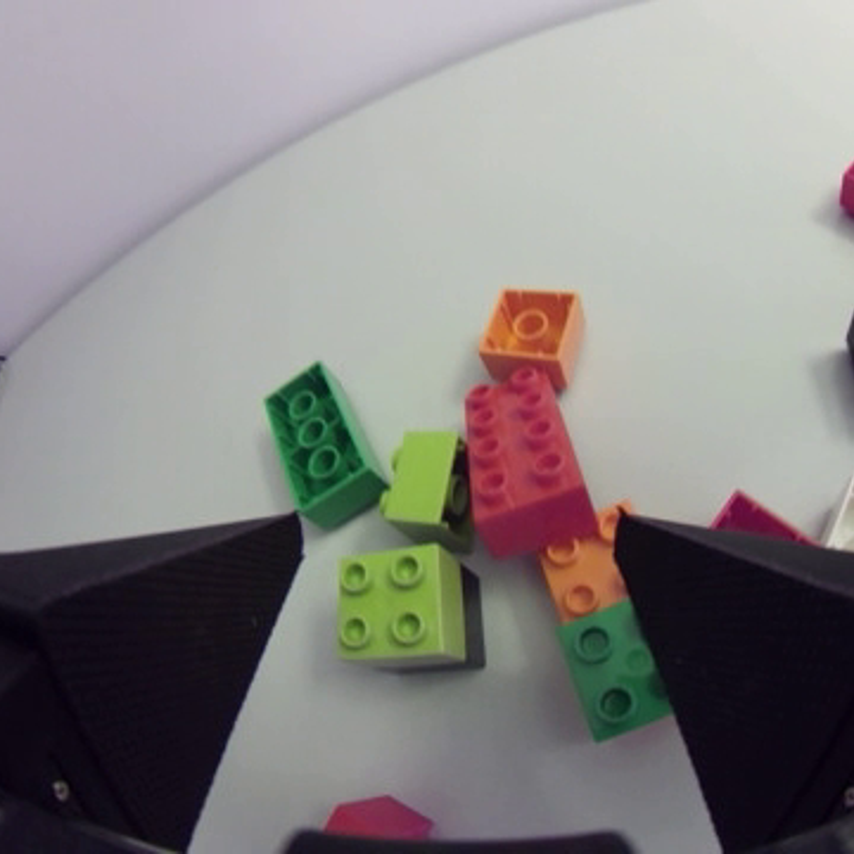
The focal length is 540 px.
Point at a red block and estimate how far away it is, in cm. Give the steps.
Position in the image: (534, 511)
Opposite edges: (469, 480), (571, 446)
Span in the image = √((571 − 469)² + (480 − 446)²) = 108 px
Actual span ≈ 3.0 cm
Depth = focal length × actual span ÷ span in the image = 540 × 3.0 ÷ 108 = 15.0 cm
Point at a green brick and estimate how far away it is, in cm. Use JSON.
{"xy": [328, 461], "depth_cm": 20.3}
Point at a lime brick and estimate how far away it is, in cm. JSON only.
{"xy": [423, 501], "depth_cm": 16.2}
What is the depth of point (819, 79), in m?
0.255
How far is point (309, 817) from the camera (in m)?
0.139
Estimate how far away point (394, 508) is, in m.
0.163
